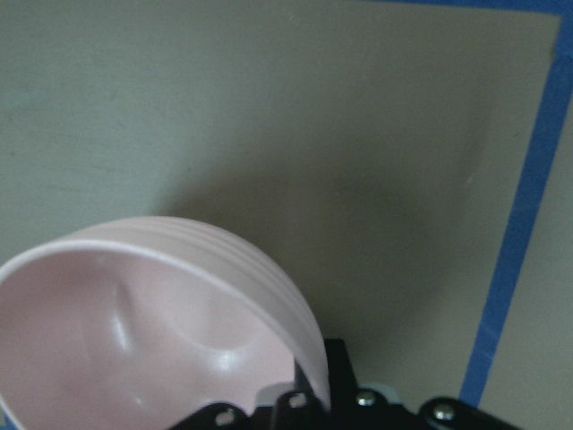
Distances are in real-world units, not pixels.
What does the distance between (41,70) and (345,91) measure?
118mm

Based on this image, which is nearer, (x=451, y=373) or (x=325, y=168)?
(x=325, y=168)

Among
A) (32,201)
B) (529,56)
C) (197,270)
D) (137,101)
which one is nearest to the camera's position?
(197,270)

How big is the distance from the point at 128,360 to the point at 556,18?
0.200 metres

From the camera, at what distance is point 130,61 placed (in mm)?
156

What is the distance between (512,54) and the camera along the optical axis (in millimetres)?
139

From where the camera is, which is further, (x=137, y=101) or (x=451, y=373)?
(x=451, y=373)

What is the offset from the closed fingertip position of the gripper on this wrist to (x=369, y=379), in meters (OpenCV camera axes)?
(0.025, 0.017, 0.030)

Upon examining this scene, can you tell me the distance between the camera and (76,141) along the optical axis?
17.0 cm

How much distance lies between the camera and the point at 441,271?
0.169 meters

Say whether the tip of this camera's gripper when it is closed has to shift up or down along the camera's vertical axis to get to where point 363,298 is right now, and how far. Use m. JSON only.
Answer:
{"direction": "up", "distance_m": 0.023}

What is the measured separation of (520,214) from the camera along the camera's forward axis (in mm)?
157

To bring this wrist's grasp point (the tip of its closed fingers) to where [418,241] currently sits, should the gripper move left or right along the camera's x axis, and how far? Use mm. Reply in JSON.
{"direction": "right", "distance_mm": 40}

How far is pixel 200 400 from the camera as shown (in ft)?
0.565

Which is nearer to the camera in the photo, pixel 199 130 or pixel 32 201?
pixel 199 130

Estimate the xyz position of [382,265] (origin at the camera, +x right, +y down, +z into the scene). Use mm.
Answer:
(39, 20, 170)

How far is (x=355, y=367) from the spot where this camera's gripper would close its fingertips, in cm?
3.6

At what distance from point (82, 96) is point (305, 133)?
0.292ft

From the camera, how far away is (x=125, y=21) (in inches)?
5.98

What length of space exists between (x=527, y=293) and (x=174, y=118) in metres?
0.157

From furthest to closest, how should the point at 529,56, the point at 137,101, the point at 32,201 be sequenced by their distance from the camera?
the point at 32,201
the point at 137,101
the point at 529,56

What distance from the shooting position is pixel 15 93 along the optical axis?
0.167m

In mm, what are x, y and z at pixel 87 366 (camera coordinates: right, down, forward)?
(-78, 59, 162)

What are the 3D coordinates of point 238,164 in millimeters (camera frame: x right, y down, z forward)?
(-19, -21, 164)

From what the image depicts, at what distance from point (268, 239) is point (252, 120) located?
4.9 centimetres

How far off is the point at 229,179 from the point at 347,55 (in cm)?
6.4

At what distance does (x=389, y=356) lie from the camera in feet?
0.607
